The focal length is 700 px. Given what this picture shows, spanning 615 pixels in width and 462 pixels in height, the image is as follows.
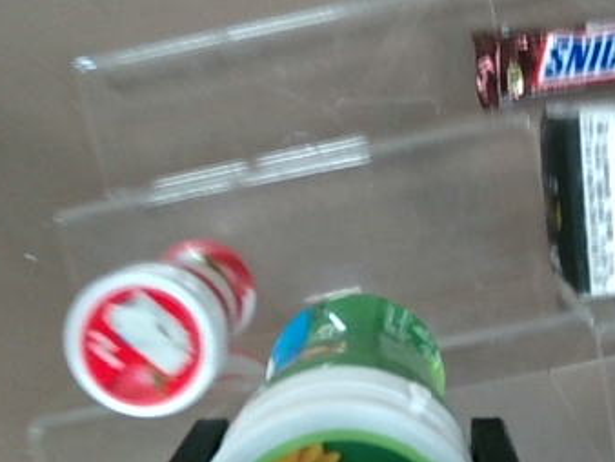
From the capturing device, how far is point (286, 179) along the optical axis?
419 millimetres

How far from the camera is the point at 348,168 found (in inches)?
16.27

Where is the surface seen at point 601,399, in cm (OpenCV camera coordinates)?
(12.2, 7.0, 28.1)

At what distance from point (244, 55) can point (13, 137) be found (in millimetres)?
148

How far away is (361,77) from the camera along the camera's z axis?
0.406 m

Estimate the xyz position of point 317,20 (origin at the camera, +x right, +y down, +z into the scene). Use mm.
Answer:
(6, -122, 405)

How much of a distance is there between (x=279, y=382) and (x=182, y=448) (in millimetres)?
21

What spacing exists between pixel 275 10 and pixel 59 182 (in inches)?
6.54

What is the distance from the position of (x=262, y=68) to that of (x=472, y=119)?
12.6cm

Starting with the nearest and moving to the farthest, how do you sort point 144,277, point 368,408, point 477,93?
1. point 368,408
2. point 144,277
3. point 477,93

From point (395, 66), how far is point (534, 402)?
0.206 m

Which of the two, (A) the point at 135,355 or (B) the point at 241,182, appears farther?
(B) the point at 241,182

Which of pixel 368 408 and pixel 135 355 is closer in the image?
pixel 368 408

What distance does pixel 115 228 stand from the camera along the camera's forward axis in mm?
439

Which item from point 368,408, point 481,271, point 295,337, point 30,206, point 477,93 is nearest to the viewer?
point 368,408

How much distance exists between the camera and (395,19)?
399mm

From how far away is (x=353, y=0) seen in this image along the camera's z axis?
401 mm

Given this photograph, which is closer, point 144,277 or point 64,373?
point 144,277

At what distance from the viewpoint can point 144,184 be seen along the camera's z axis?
433 millimetres

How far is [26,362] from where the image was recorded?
1.504 feet

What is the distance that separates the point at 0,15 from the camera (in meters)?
0.431

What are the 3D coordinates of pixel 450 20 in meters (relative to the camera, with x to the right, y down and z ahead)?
(0.083, -0.122, 0.395)

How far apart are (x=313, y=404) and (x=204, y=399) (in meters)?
0.173
